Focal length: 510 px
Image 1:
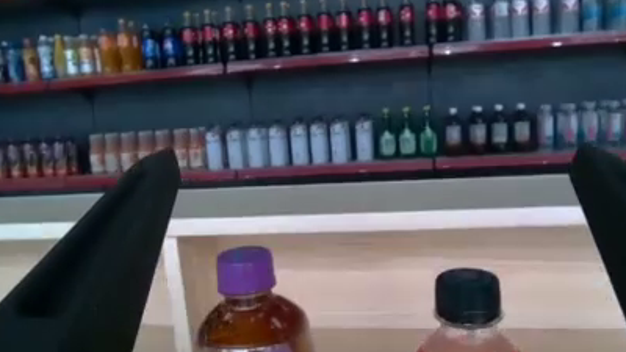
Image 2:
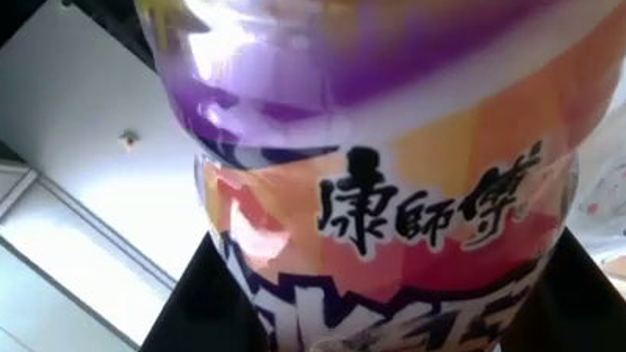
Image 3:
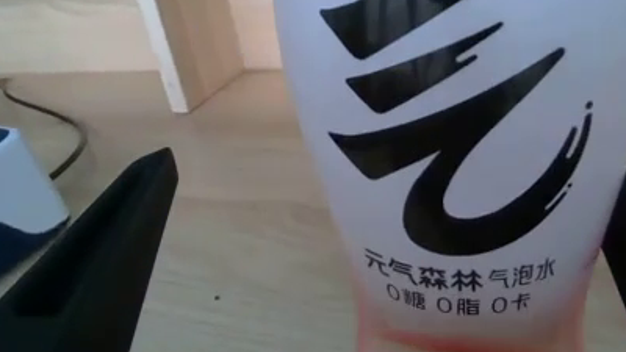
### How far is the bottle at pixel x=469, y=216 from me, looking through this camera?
The depth at the bottle at pixel x=469, y=216 is 0.08 m.

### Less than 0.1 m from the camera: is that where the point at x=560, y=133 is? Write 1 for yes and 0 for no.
1

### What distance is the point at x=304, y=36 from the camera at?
Along the camera's viewing axis, the point at x=304, y=36 is 0.08 m out.

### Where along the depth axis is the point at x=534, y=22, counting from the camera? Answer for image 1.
The distance between the camera and the point at x=534, y=22 comes out to 1.80 m.

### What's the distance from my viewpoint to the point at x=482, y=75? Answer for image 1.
The range from the camera to the point at x=482, y=75 is 2.00 m.

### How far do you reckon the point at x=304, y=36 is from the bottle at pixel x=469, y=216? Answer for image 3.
As the crow flies, the point at x=304, y=36 to the bottle at pixel x=469, y=216 is 0.04 m.

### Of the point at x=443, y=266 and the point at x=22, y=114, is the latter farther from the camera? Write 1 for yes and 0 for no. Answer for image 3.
1

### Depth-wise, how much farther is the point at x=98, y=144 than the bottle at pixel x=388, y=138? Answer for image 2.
Relative to the camera, the point at x=98, y=144 is deeper than the bottle at pixel x=388, y=138 by 3.01 m.

